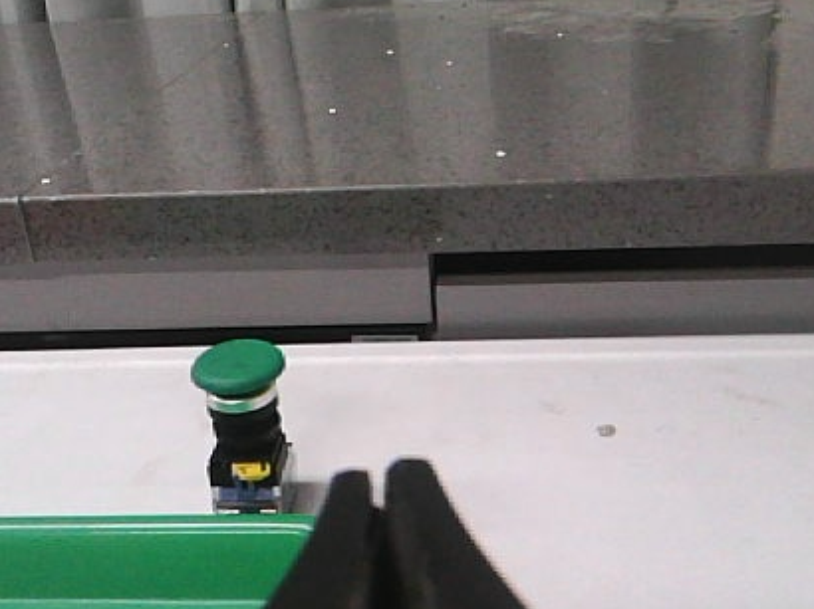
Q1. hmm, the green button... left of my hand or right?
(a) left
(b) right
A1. (a)

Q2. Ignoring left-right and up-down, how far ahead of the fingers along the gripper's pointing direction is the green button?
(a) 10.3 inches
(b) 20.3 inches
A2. (a)

